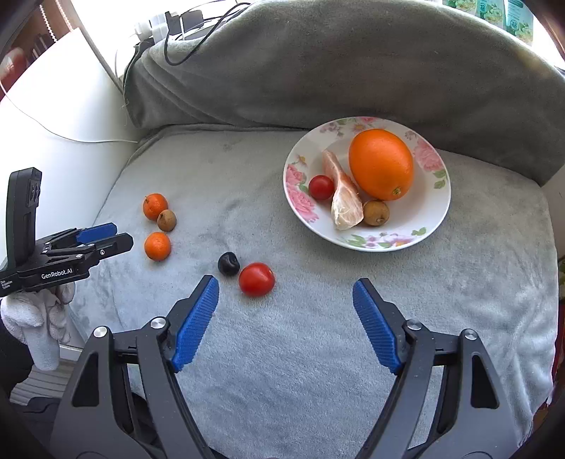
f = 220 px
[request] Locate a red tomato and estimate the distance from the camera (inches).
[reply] column 257, row 279, 7 in
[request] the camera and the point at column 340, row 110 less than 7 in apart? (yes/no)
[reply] no
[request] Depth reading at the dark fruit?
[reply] around 8 in
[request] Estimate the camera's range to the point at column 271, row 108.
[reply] around 11 in
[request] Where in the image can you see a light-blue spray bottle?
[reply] I can't tell, because I don't see any light-blue spray bottle.
